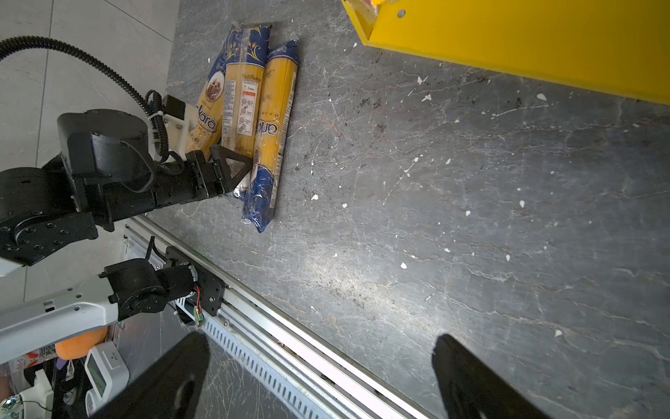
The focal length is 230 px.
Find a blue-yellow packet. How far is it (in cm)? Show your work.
Position in the image: (282, 57)
Edges: (256, 133), (285, 137)
Size in the image = √((285 - 256)² + (137 - 133)²) = 29 px
Physical size ≈ 5.0 cm
Distance from the camera = focal length · physical size / size in the image = 230 · 5.0 / 29 = 39.7 cm
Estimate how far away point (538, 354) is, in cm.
24.5
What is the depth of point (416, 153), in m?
0.302
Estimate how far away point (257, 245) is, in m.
0.430
